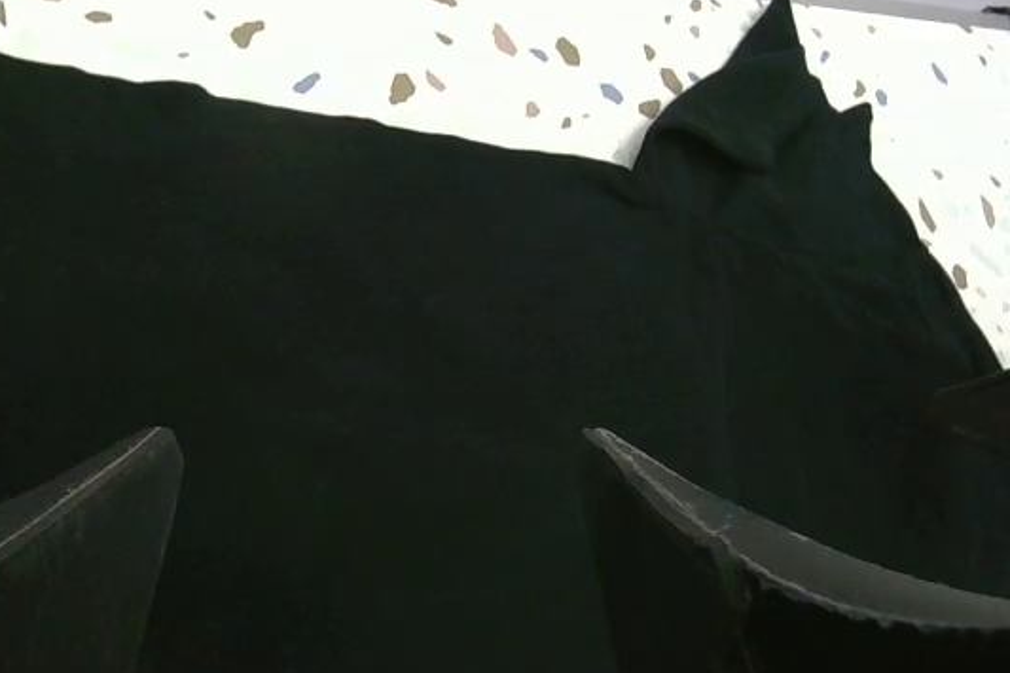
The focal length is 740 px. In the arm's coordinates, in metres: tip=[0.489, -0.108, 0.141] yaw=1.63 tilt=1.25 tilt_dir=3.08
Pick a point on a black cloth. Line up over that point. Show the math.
Black cloth: at (376, 321)
Spot straight below the gripper: (259, 520)
Gap right in the image ≈ 0.041 m
Gap up in the image ≈ 0.081 m
Image right, in the arm's axes = (cos(yaw), sin(yaw)) = (cos(1.63), sin(1.63)) = (-0.059, 0.998)
Image up, in the arm's axes = (-sin(yaw), cos(yaw)) = (-0.998, -0.059)
Move = gap right × image right + gap up × image up = 0.041 × (-0.059, 0.998) + 0.081 × (-0.998, -0.059) = (-0.083, 0.036) m
Target = tip + move = (0.489, -0.108) + (-0.083, 0.036) = (0.406, -0.072) m
Length of the move = √((-0.083)² + 0.036²) = 0.090 m
Lined up to begin with (within 0.02 m)? 0.090 ≥ 0.02, so no
